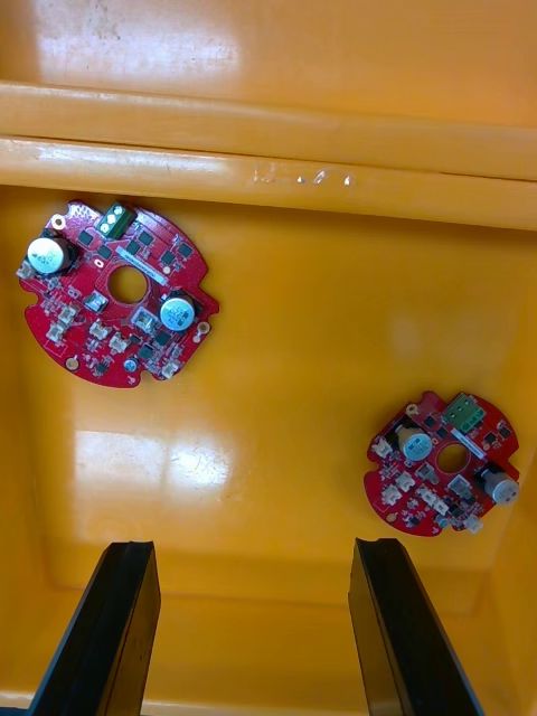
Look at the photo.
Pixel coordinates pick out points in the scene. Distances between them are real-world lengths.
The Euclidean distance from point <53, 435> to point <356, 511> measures 7.5 inches.
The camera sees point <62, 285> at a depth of 8.3 inches.
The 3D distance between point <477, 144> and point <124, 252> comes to 6.0 inches.
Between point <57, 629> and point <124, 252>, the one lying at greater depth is point <57, 629>.
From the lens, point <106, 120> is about 5.4 inches away.
